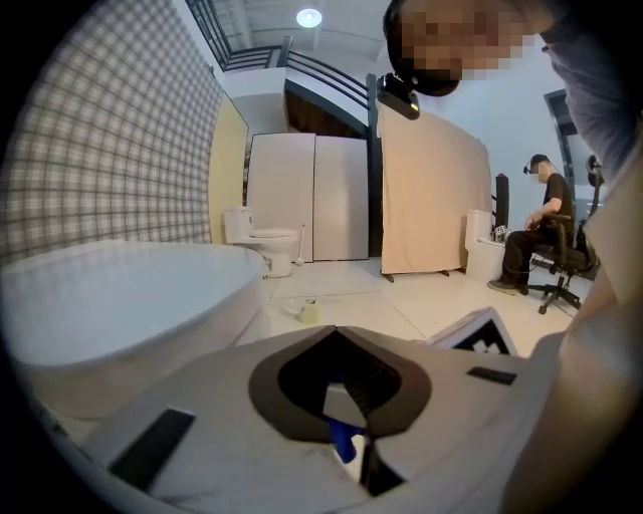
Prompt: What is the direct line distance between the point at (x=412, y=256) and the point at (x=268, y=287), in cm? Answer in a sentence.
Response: A straight line from the point at (x=412, y=256) to the point at (x=268, y=287) would be 132.5cm long.

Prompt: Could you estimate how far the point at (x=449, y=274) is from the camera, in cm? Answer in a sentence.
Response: The range from the camera to the point at (x=449, y=274) is 135.6cm.

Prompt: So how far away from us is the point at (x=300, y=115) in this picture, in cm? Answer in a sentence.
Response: In camera coordinates, the point at (x=300, y=115) has a depth of 172.9cm.

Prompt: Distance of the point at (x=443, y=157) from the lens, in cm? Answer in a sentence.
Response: The distance from the camera to the point at (x=443, y=157) is 117.7cm.

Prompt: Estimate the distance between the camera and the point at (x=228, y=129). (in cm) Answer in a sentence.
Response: In this image, the depth of the point at (x=228, y=129) is roughly 100.5cm.

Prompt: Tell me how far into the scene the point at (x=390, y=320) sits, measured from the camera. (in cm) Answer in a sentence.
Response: From where the picture was taken, the point at (x=390, y=320) is about 77.0cm away.

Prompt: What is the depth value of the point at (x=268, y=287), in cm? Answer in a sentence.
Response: The range from the camera to the point at (x=268, y=287) is 118.4cm.

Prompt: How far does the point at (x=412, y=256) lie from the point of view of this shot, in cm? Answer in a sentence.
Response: The distance between the camera and the point at (x=412, y=256) comes out to 132.8cm.

